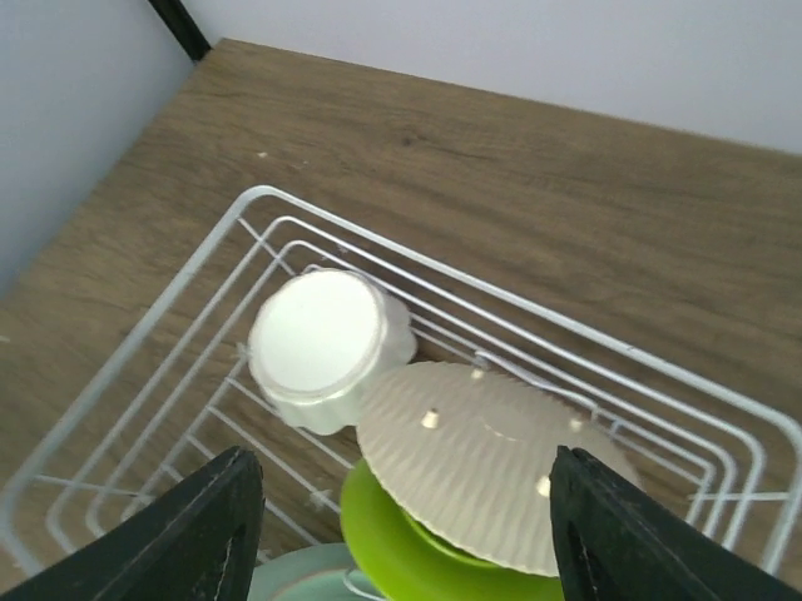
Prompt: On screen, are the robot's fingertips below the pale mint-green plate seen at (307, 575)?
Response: No.

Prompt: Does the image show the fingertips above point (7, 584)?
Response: Yes.

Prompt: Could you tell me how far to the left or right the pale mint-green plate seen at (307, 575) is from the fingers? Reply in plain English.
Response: I need to move sideways to line up with the pale mint-green plate seen at (307, 575), and the move is 2.3 inches to the left.

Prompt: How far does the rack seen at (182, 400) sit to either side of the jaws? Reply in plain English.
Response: The lateral offset of the rack seen at (182, 400) from the gripper fingertips is 8.4 inches to the left.

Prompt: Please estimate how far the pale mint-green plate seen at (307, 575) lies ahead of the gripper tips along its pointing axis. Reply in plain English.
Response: The gripper's remaining advance to be level with the pale mint-green plate seen at (307, 575) is 5.0 inches.

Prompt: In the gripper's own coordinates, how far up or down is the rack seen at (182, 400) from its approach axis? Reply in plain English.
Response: For the arm to point straight at the rack seen at (182, 400), its up/down shift in the gripper frame is 8.4 inches down.

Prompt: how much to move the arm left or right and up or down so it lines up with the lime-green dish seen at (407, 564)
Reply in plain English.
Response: For the TCP to aim directly at the lime-green dish seen at (407, 564), the required in-plane correction is 0.1 inches to the right and 6.3 inches down.

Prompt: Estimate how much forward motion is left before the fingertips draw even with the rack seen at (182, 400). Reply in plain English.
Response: The remaining forward travel before the fingers are even with the rack seen at (182, 400) is 12.1 inches.

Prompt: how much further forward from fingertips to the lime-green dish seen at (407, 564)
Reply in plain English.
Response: Projected onto the approach axis, the distance from the fingertips to the lime-green dish seen at (407, 564) comes to 3.9 inches.

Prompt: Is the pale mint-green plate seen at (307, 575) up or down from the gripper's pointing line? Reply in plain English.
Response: To aim directly at the pale mint-green plate seen at (307, 575), the end effector must shift, in its own frame, down.

